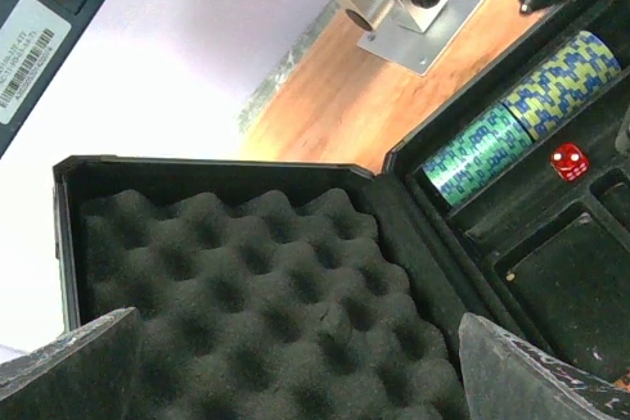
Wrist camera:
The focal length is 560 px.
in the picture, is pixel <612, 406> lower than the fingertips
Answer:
Yep.
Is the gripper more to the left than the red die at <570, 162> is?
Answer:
yep
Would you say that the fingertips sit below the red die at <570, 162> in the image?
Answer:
Yep.
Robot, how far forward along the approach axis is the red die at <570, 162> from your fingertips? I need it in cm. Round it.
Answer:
Close to 19 cm.
